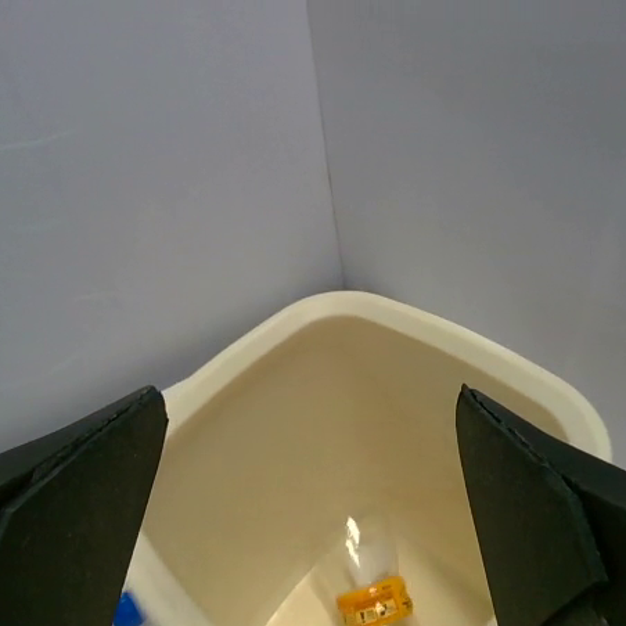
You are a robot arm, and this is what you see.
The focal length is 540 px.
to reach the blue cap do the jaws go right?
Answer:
no
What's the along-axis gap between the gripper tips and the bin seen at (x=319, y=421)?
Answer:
about 0.116 m
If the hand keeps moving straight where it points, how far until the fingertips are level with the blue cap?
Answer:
about 0.019 m
